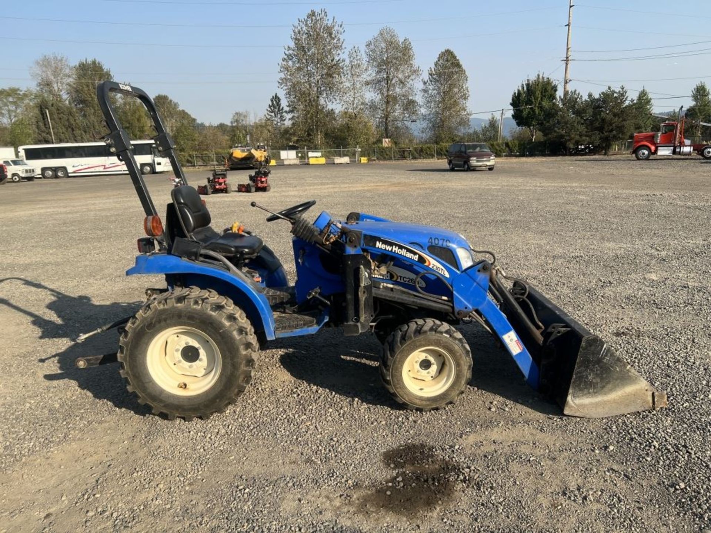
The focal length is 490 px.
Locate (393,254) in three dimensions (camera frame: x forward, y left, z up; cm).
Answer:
(353, -27, 8)

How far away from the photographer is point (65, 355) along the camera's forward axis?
15.2 feet

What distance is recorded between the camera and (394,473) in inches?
114

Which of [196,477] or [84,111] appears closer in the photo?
[196,477]

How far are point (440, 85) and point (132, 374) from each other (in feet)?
212

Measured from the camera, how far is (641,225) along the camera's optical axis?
9.99m

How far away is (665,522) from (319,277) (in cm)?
260

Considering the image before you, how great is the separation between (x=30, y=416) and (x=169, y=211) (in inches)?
71.3

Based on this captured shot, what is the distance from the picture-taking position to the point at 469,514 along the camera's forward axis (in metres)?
2.56

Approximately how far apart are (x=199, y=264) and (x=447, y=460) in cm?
216

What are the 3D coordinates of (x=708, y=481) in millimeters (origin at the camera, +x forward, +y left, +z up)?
(2721, -1946, -1186)

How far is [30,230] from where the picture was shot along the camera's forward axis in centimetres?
1203

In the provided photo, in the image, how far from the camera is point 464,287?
11.5ft

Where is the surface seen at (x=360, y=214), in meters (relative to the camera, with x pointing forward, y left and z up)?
(4.07, -0.04, 0.43)

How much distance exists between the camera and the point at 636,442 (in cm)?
307

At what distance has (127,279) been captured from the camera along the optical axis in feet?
23.5

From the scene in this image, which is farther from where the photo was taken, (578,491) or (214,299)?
(214,299)

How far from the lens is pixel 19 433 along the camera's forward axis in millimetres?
3389

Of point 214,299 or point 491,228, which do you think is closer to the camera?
point 214,299

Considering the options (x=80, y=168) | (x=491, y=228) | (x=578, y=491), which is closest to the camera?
(x=578, y=491)

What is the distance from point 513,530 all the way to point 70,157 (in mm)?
44572

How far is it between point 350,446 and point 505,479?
3.12ft

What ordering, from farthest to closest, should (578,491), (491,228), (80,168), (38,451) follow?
(80,168)
(491,228)
(38,451)
(578,491)
